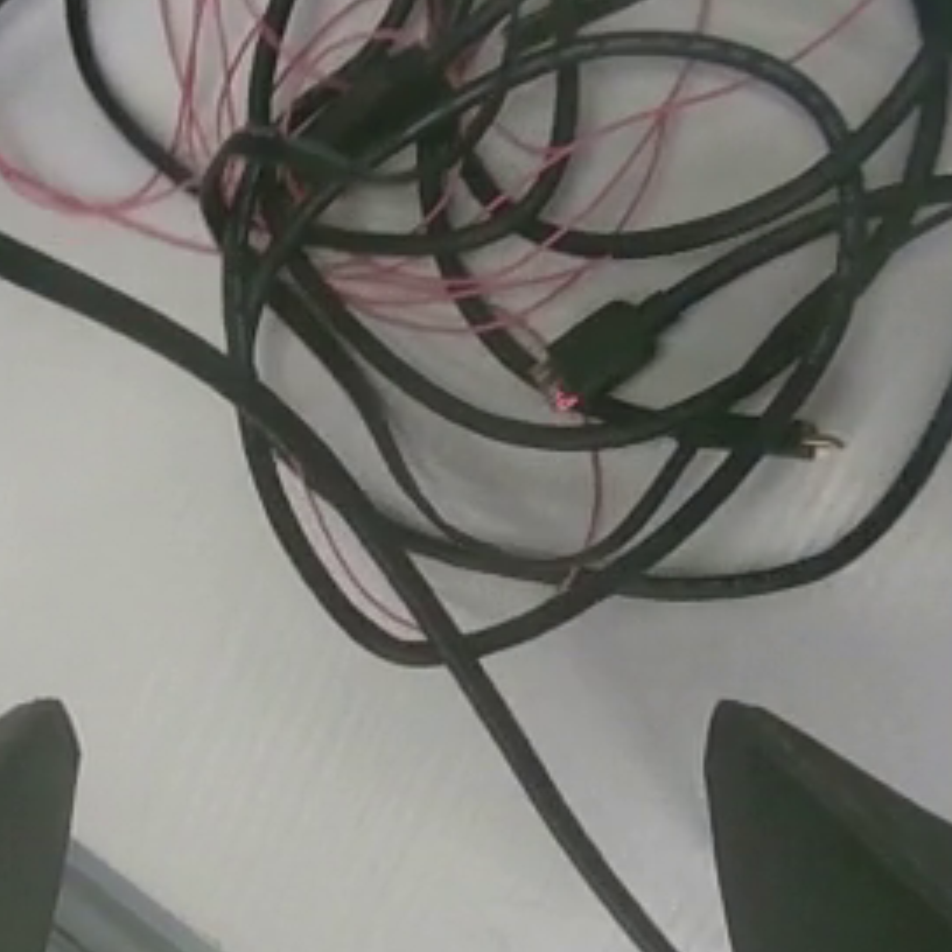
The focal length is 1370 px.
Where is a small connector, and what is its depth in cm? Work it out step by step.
Pixel: (610, 344)
Opposite edges: (552, 389), (650, 315)
Span in the image = sqrt((650 - 552)^2 + (389 - 315)^2) = 123 px
Actual span: about 2.6 cm
Depth = focal length * actual span / span in the image = 1370 * 2.6 / 123 = 29.0 cm
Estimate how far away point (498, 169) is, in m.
0.31
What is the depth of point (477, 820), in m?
0.32
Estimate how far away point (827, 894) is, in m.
0.11
